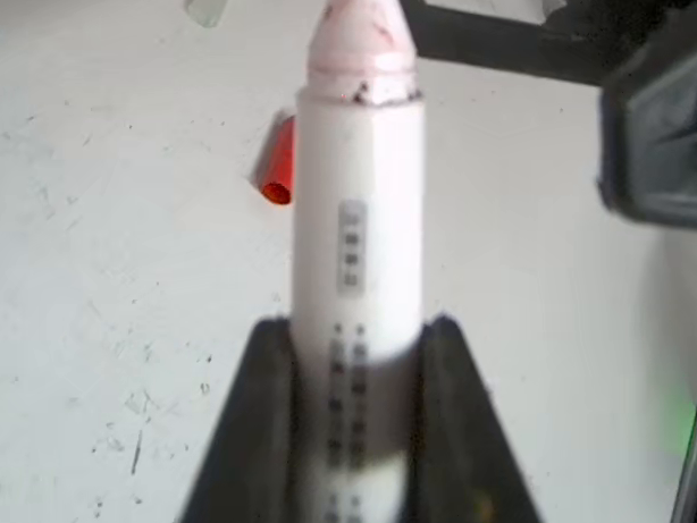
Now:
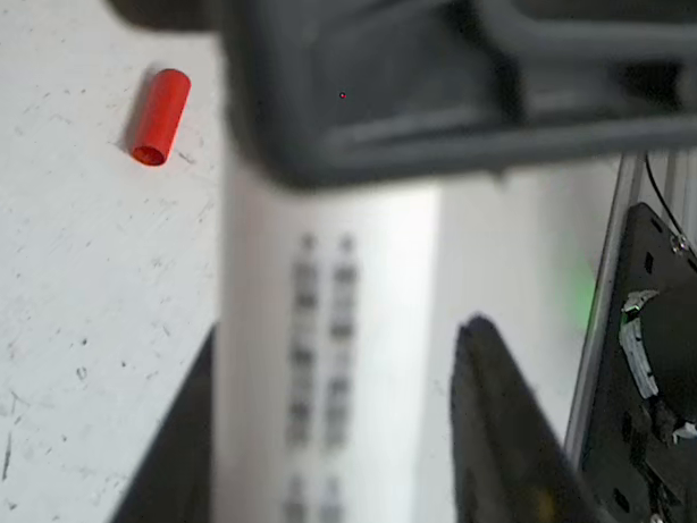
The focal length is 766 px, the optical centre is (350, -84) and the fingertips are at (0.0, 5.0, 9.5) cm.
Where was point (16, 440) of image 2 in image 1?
[145, 439]
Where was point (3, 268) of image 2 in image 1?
[146, 274]
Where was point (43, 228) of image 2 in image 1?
[182, 244]
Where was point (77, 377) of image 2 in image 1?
[201, 391]
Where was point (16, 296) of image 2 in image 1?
[155, 303]
